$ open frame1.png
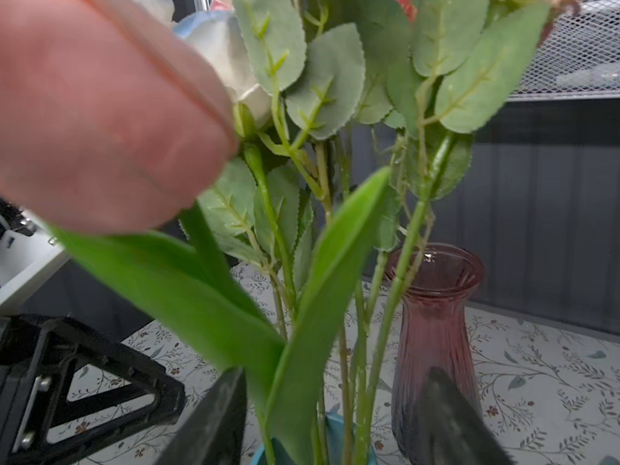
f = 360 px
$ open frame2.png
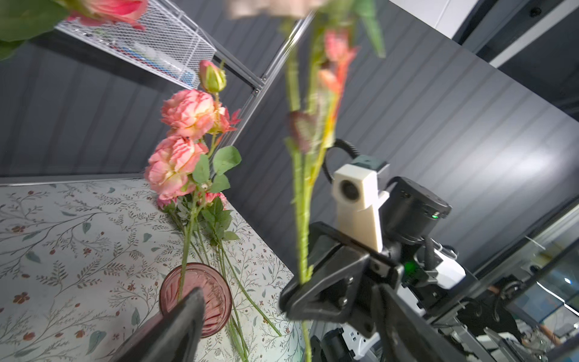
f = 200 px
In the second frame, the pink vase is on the left.
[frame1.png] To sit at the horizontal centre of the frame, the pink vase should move left.
